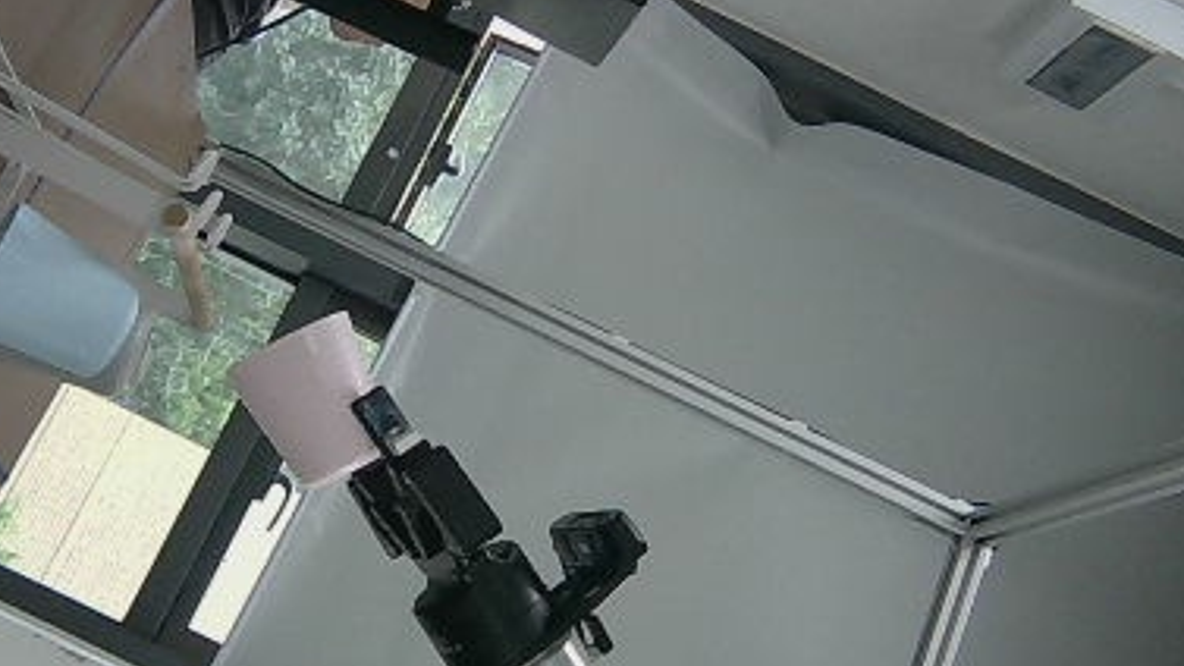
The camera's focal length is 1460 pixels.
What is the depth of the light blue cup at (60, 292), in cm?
77.6
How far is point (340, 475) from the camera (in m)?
0.829
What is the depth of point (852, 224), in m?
3.095
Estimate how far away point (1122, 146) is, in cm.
293.8
